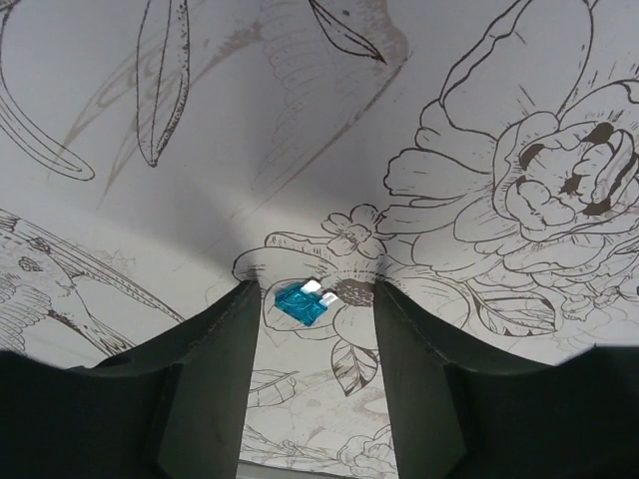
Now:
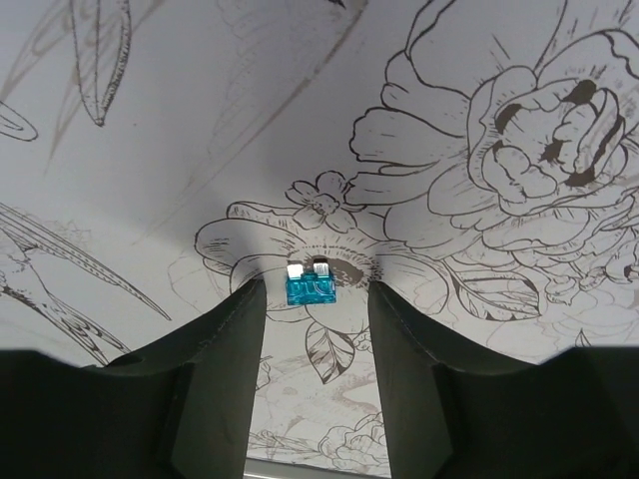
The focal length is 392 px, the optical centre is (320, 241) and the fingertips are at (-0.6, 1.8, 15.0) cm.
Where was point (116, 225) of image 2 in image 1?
[160, 253]
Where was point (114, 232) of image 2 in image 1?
[157, 260]
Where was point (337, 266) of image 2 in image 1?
[365, 289]
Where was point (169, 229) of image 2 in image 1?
[209, 256]
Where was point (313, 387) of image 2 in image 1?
[335, 399]
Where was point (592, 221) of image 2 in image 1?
[607, 245]
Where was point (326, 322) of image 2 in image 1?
[352, 339]
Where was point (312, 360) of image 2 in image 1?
[336, 374]
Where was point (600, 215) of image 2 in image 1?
[615, 240]
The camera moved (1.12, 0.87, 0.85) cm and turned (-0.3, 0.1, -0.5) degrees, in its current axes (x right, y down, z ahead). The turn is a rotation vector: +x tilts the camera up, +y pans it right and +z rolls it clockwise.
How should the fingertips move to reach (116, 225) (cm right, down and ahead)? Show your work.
In image 1: (160, 253)
Lens distortion: small
Corrected for the turn = (160, 253) rotated by (0.3, -0.1, 0.5) degrees = (159, 250)
Shift in x = 159 - 116 = 43 px
Pixels from centre = 159 - 320 = -161 px
Depth = (focal length × move right - pixels from centre × move ahead) / shift = (392 × 1.12 - (-161) × 0.85) / 43 = (439.04 - (-136.85)) / 43 = 575.89 / 43 = 13.4 cm
Right of the camera = (x - centre x) × depth / focal length = (116 - 320) × 13.4 / 392 = -7.0 cm
Down from the camera = (y - centre y) × depth / focal length = (225 - 241) × 13.4 / 392 = -0.5 cm
Offset = (right, down, depth) - fingertips = (-7.0, -0.5, 13.4) - (-0.6, 1.8, 15.0) = (-6.4, -2.3, -1.6) cm
Would closing now pinch that exact spot? no
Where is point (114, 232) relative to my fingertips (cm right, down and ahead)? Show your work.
In image 1: (157, 260)
Lens distortion: small
Corrected for the turn = (157, 260) rotated by (0.3, -0.1, 0.5) degrees = (156, 257)
Shift in x = 156 - 114 = 42 px
Pixels from centre = 156 - 320 = -164 px
Depth = (focal length × move right - pixels from centre × move ahead) / shift = (392 × 1.12 - (-164) × 0.85) / 42 = (439.04 - (-139.4)) / 42 = 578.44 / 42 = 13.8 cm
Right of the camera = (x - centre x) × depth / focal length = (114 - 320) × 13.8 / 392 = -7.3 cm
Down from the camera = (y - centre y) × depth / focal length = (232 - 241) × 13.8 / 392 = -0.3 cm
Offset = (right, down, depth) - fingertips = (-7.3, -0.3, 13.8) - (-0.6, 1.8, 15.0) = (-6.7, -2.1, -1.2) cm
Would closing now pinch that exact spot? no
